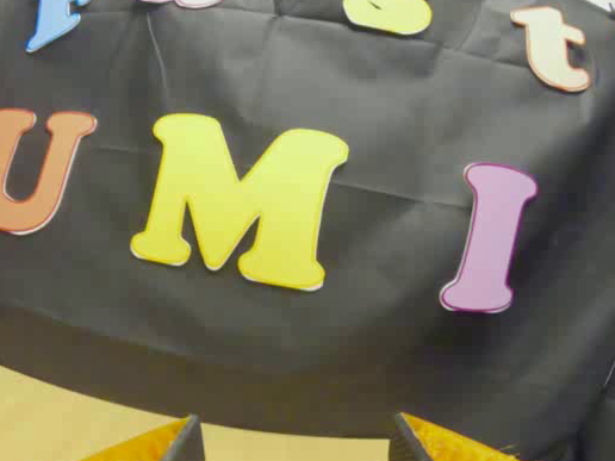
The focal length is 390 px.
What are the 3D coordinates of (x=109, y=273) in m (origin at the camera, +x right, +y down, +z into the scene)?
(-0.367, 0.086, 0.634)

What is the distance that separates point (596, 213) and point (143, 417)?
1033 millimetres

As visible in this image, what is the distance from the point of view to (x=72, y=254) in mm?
632

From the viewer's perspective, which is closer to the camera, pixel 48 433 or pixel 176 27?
pixel 48 433

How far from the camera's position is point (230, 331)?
635 millimetres

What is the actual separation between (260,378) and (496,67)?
87.6 centimetres

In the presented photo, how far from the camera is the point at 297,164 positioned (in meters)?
0.654

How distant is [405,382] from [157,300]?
488 mm

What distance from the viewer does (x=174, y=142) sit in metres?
0.656

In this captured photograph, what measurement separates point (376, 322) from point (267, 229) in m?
0.262

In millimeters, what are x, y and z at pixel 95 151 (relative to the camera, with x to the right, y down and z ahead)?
(-411, -180, 651)

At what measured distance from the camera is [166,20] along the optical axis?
66.2 centimetres

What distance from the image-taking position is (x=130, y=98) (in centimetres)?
66.0

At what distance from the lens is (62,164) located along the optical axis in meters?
0.644

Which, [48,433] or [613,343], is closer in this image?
[48,433]

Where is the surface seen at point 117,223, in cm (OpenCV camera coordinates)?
(-35.1, -1.9, 64.5)

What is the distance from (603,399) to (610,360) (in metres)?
0.110

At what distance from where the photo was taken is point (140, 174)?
25.67 inches

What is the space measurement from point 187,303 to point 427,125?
1.889ft

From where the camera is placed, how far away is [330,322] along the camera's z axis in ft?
2.093

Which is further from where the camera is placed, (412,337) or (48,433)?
(412,337)
